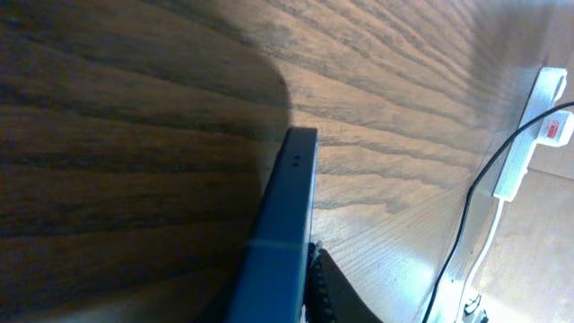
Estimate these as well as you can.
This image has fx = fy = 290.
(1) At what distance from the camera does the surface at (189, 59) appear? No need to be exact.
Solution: approx. 0.06 m
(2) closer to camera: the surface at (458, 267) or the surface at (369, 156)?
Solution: the surface at (369, 156)
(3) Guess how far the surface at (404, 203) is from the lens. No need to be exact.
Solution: approx. 0.18 m
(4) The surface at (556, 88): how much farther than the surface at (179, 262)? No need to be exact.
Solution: approx. 0.33 m
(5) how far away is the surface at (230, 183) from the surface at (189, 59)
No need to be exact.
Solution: approx. 0.03 m
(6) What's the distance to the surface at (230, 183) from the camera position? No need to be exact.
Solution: approx. 0.08 m
